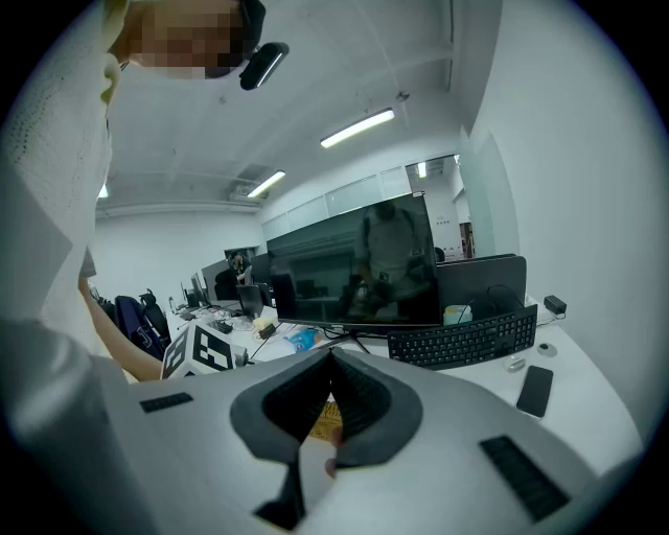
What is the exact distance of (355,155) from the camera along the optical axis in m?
2.576

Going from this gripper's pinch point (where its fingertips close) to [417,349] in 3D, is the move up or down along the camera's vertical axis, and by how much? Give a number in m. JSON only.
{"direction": "down", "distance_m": 0.150}

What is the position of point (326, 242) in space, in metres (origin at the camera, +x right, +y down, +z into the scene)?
(-0.025, -0.086, 0.506)

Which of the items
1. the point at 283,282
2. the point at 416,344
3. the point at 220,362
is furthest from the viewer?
the point at 283,282

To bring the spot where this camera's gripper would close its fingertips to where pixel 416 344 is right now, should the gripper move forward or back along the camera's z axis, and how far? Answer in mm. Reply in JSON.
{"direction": "forward", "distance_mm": 242}

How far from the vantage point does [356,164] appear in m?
2.621

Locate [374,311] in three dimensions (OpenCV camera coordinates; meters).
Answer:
(0.117, 0.123, 0.441)

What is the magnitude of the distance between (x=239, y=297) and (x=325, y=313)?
658 millimetres

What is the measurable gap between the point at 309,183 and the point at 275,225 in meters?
1.457

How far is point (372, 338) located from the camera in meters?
0.577

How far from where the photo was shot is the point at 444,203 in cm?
228.6

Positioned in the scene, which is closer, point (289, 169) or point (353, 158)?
point (353, 158)

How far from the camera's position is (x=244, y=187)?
327.5 cm

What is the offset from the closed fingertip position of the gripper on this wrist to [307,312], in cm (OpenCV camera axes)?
(-9.2, 10.9, 46.4)

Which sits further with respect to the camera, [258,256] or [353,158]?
[353,158]

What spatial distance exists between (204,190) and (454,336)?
483.3 centimetres

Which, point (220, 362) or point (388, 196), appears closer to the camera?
point (220, 362)

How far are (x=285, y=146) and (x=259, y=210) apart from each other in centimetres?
199.4

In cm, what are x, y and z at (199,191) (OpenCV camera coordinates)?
(-324.2, -186.7, 286.4)

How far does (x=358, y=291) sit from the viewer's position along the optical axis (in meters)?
0.464

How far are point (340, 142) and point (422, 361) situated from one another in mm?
3568

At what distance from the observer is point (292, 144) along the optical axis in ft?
8.789

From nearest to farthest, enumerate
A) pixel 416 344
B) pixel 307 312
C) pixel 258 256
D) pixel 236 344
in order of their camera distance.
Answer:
pixel 416 344
pixel 307 312
pixel 236 344
pixel 258 256

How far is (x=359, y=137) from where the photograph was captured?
2.440 meters

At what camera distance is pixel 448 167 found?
205.7cm

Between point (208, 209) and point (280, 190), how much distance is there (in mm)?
1851

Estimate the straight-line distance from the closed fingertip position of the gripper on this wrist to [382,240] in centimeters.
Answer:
36.4
